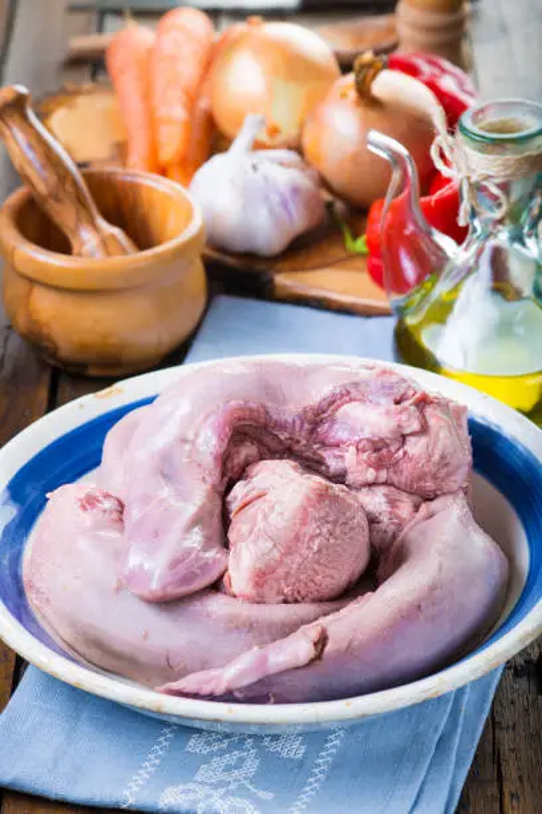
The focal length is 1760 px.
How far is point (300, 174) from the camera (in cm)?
106.8
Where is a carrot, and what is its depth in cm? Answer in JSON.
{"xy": [178, 79], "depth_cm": 117.0}
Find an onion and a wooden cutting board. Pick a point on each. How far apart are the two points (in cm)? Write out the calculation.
Onion: at (363, 116), depth: about 107.0 cm
Wooden cutting board: at (258, 275), depth: about 105.2 cm
Offset across the image: about 11.7 cm
Depth offset = 107.0 - 105.2 = 1.8 cm
Distance = sqrt(offset across the image^2 + depth offset^2) = sqrt(11.7^2 + 1.8^2) = 11.8 cm
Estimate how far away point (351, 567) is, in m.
0.756
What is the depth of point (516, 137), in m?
0.850
